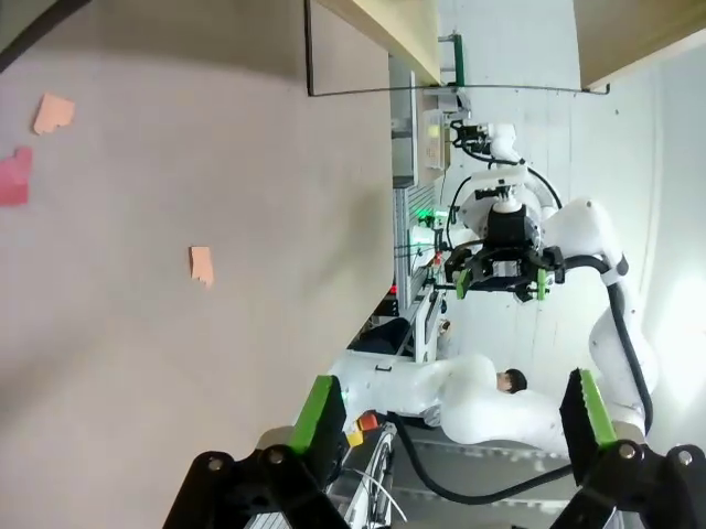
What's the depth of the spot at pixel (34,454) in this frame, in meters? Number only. 0.191
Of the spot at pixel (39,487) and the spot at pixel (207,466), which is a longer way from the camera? spot at pixel (39,487)
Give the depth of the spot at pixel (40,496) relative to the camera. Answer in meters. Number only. 0.184
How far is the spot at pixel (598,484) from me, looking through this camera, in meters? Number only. 0.072
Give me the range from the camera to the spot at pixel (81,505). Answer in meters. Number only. 0.224
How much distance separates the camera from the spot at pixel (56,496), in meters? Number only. 0.201
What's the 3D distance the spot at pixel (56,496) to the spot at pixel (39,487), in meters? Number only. 0.021
